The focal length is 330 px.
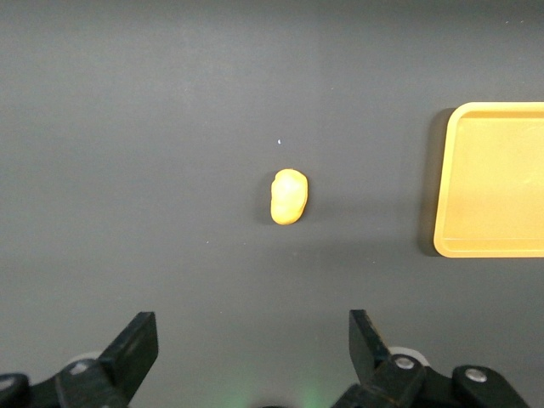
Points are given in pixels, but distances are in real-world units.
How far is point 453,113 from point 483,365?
0.511 m

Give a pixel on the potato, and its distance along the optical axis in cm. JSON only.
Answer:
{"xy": [288, 196], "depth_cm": 52.3}

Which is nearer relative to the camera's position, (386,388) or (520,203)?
(386,388)

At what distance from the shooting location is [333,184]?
0.576 meters

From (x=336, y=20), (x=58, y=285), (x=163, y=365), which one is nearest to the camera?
(x=336, y=20)

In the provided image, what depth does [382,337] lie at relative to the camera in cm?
64.9

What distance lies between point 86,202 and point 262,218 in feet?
1.029

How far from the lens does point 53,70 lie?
0.529 m

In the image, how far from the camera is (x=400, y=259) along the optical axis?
0.609 m

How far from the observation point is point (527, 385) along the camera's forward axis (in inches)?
26.60

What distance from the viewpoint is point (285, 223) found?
55.0 cm

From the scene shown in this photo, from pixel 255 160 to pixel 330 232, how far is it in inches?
7.34

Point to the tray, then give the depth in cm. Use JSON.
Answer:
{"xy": [493, 246], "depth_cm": 58.7}

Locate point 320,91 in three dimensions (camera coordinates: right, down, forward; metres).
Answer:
(0.074, -0.191, 0.539)

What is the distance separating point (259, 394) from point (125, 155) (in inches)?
21.32

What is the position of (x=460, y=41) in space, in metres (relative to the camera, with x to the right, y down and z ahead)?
(0.296, -0.265, 0.520)

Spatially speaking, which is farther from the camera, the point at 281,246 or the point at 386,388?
the point at 281,246

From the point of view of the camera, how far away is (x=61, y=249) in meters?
0.602

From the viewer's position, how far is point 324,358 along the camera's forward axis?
0.659m
